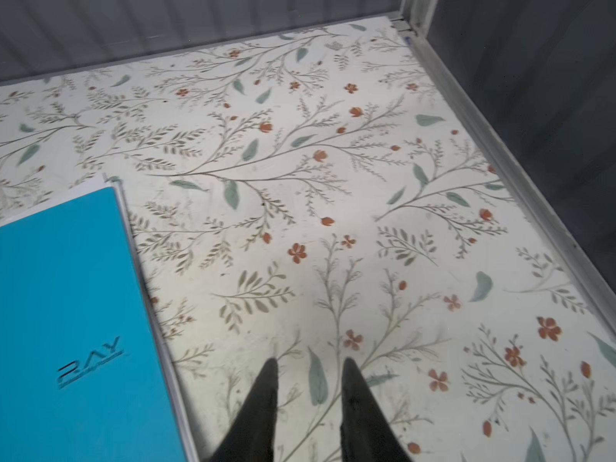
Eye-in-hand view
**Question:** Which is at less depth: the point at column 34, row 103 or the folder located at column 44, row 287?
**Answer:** The folder located at column 44, row 287

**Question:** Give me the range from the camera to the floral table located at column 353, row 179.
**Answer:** 10.1 inches

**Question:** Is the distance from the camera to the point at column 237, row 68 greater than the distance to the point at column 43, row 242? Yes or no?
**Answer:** Yes

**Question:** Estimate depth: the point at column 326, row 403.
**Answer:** 7.0 inches

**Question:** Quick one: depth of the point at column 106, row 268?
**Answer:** 8.7 inches

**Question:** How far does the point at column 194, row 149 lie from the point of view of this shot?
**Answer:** 11.2 inches

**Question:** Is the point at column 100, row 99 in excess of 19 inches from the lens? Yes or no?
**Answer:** No

